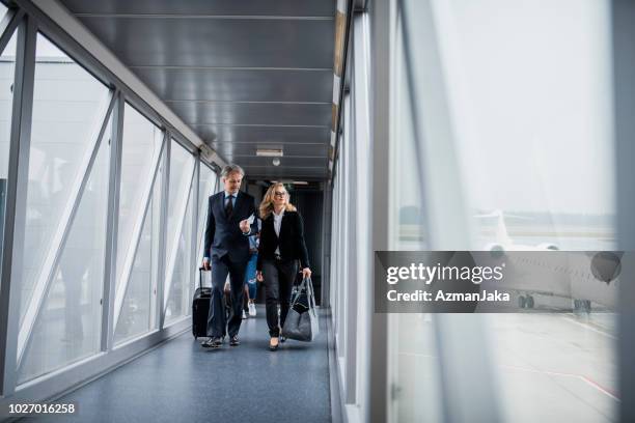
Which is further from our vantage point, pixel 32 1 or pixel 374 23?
pixel 32 1

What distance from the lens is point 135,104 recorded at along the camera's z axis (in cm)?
464

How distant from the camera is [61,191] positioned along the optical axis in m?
3.49

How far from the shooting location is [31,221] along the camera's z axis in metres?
3.09

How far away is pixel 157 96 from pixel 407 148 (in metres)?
4.08

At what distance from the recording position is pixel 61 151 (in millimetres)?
3477

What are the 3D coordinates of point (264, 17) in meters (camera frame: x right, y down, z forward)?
(-0.33, -1.20, 3.24)

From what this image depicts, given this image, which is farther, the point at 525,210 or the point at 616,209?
the point at 525,210

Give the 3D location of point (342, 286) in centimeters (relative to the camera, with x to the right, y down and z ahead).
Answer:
(19, 57, 396)

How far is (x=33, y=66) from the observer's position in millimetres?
2961

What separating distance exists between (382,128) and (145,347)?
412 cm

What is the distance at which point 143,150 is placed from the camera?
5113 mm

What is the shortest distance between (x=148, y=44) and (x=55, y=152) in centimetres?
98

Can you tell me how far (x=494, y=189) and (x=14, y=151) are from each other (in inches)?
111

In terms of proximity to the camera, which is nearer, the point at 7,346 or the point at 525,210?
the point at 525,210

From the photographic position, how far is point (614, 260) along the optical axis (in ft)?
1.78

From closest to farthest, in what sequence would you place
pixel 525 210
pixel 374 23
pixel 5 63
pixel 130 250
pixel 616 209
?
1. pixel 616 209
2. pixel 525 210
3. pixel 374 23
4. pixel 5 63
5. pixel 130 250

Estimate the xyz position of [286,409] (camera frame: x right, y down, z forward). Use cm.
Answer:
(-17, 111, 292)

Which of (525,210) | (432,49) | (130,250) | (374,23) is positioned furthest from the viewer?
(130,250)

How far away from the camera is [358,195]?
2688 millimetres

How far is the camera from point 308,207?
1213 cm

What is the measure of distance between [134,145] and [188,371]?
7.01ft

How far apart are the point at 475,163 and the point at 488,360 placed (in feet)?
0.98
